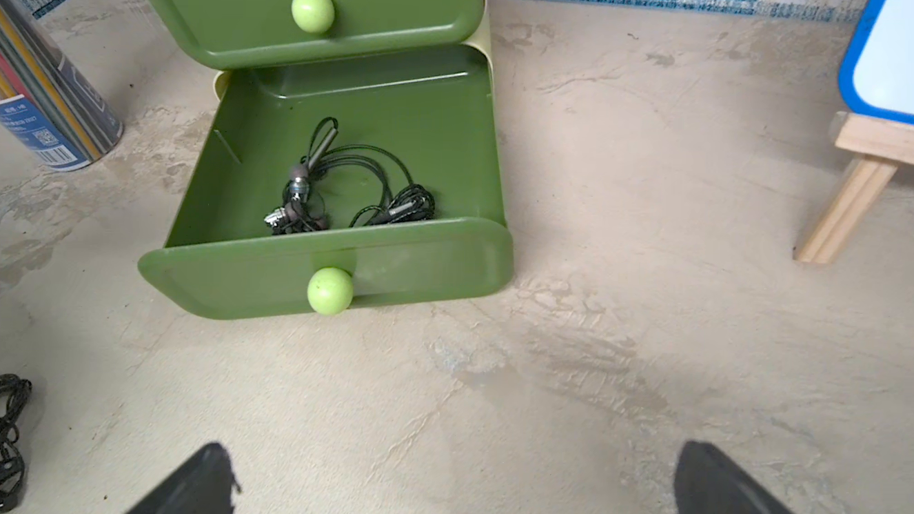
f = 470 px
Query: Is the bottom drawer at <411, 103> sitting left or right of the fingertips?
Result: Left
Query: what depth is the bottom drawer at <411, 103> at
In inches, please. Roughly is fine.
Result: 15 in
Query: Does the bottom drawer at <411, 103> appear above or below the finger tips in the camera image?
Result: Above
